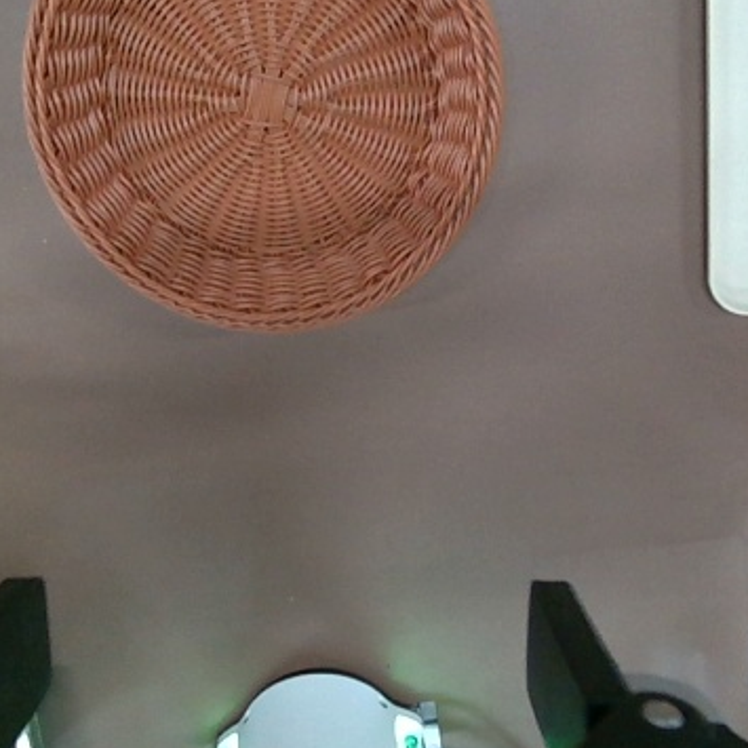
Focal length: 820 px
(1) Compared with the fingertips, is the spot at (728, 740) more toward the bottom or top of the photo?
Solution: Bottom.
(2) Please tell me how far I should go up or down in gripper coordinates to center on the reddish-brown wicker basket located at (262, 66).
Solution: Up 16.0 centimeters.
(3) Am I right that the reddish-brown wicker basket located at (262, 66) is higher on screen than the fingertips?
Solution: Yes.
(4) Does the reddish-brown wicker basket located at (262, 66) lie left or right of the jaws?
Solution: left
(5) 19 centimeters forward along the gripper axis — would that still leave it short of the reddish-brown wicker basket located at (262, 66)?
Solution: Yes.
